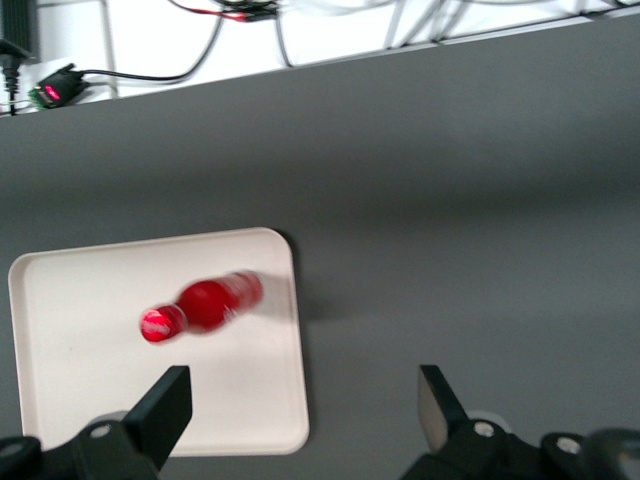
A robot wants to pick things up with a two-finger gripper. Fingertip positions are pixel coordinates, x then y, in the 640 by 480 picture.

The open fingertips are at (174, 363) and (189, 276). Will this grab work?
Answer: Yes

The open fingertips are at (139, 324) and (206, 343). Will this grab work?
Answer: Yes

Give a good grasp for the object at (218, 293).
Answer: [[172, 285], [198, 344]]

